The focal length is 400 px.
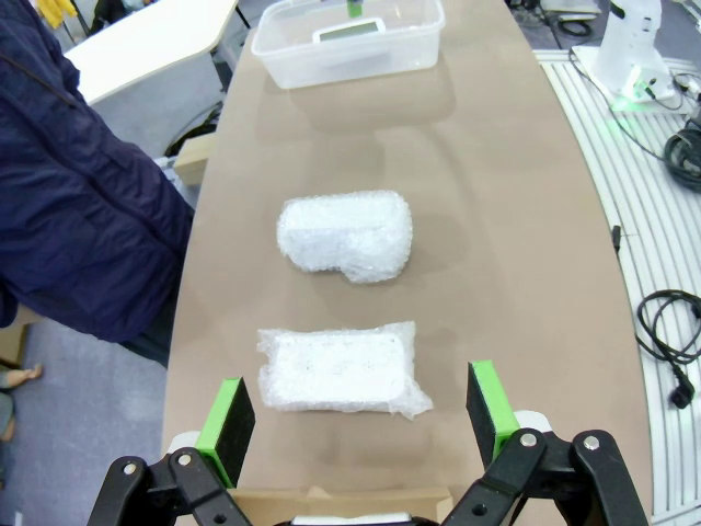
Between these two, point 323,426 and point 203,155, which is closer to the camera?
point 323,426

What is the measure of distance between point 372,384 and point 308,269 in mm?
171

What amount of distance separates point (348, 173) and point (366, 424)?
0.344 metres

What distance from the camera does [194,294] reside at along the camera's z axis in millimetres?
532

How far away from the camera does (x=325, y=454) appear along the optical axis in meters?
0.410

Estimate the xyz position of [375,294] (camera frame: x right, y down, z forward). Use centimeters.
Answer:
(2.6, 3.0, 48.0)

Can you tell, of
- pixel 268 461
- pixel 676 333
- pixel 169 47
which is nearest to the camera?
pixel 268 461

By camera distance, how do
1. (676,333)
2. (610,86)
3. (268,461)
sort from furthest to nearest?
1. (610,86)
2. (676,333)
3. (268,461)

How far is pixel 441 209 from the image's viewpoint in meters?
0.512

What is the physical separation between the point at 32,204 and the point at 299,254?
36.4 cm

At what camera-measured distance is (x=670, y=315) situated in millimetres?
502

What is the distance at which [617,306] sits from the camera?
1.347ft

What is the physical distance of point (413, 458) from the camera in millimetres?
391

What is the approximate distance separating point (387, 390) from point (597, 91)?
809 mm

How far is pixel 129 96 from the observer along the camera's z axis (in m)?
2.520

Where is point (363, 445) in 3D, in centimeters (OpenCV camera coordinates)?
(1.0, 19.3, 40.8)

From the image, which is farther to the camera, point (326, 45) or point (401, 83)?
point (401, 83)

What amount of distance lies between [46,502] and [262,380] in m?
2.093

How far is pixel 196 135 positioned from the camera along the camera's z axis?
6.363 feet

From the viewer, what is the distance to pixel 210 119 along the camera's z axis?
203.9 centimetres

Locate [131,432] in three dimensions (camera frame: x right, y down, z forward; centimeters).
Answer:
(-97.5, 71.4, 145.7)

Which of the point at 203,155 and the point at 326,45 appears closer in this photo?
the point at 326,45

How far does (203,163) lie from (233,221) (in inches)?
48.01
